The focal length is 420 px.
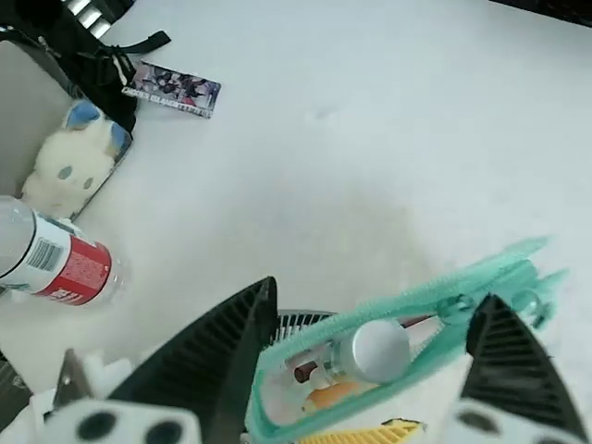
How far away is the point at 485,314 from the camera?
10.5 cm

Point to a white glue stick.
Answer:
(376, 350)

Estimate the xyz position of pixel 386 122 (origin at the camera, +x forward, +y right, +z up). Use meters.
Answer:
(0.426, 0.081, 0.102)

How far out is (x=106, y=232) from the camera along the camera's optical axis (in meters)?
0.45

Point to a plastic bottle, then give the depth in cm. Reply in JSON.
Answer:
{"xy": [52, 255], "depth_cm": 32.9}

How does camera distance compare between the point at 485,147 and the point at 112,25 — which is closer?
the point at 485,147

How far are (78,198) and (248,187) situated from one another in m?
0.18

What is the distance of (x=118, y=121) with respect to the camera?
46.4cm

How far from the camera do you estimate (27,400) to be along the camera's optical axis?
0.39 metres

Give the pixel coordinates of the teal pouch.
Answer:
[417,310]

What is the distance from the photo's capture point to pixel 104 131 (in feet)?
1.45

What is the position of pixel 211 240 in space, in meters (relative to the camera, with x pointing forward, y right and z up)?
(0.417, -0.095, -0.018)

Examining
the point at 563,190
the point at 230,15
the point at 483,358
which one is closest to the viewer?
the point at 483,358

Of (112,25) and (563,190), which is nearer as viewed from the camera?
(563,190)

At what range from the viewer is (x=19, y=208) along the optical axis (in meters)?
0.31

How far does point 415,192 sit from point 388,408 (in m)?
0.19

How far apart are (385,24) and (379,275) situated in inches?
11.66

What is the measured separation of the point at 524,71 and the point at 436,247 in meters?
0.20

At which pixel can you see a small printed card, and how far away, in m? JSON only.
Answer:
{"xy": [174, 90], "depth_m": 0.479}

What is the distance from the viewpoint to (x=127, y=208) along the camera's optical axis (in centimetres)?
45.7

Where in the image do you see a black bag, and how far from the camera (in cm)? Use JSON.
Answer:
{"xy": [80, 42], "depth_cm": 42.0}

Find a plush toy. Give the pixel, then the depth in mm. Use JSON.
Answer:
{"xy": [74, 153], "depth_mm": 418}

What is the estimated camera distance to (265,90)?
0.48 m
